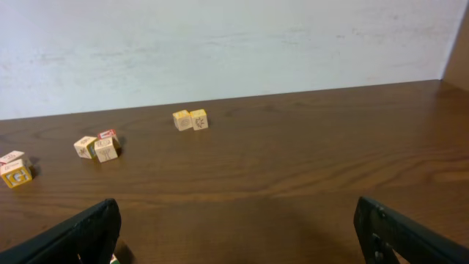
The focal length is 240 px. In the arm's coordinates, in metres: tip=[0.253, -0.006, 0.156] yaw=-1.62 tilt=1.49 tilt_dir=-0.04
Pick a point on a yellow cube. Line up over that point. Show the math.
Yellow cube: pixel (198, 114)
Where the gripper would land: below the picture
Error right in the picture ≈ -0.085 m
Error up in the picture ≈ 0.365 m
Picture right, in the arm's axes = (cos(yaw), sin(yaw)) = (cos(-1.62), sin(-1.62)) = (-0.049, -0.999)
Picture up, in the arm's axes = (-sin(yaw), cos(yaw)) = (0.999, -0.049)
Move = error right * picture right + error up * picture up = -0.085 * (-0.049, -0.999) + 0.365 * (0.999, -0.049) = (0.369, 0.067) m
Target = tip + move = (0.253, -0.006) + (0.369, 0.067) = (0.622, 0.061) m
Length of the move = sqrt(0.369^2 + 0.067^2) = 0.375 m
Lined up before moving (within 0.02 m)? 0.375 >= 0.02, so no
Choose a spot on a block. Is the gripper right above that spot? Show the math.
Block: pixel (83, 145)
Where the gripper would land: below the picture
Error right in the picture ≈ -0.277 m
Error up in the picture ≈ 0.281 m
Picture right, in the arm's axes = (cos(yaw), sin(yaw)) = (cos(-1.62), sin(-1.62)) = (-0.049, -0.999)
Picture up, in the arm's axes = (-sin(yaw), cos(yaw)) = (0.999, -0.049)
Move = error right * picture right + error up * picture up = -0.277 * (-0.049, -0.999) + 0.281 * (0.999, -0.049) = (0.294, 0.263) m
Target = tip + move = (0.253, -0.006) + (0.294, 0.263) = (0.547, 0.257) m
Length of the move = sqrt(0.294^2 + 0.263^2) = 0.394 m
Lined up (within 0.02 m)? 0.394 >= 0.02, so no
